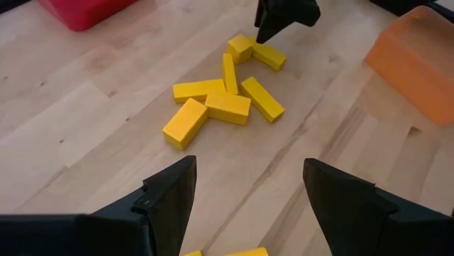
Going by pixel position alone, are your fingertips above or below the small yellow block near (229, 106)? below
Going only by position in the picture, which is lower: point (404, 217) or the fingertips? point (404, 217)
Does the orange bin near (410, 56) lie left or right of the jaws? right
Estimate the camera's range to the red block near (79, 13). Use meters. 0.354
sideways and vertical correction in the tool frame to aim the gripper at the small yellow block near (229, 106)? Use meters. 0.010 left; 0.020 down
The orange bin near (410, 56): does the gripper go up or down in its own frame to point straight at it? up
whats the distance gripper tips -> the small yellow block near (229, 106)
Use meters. 0.208
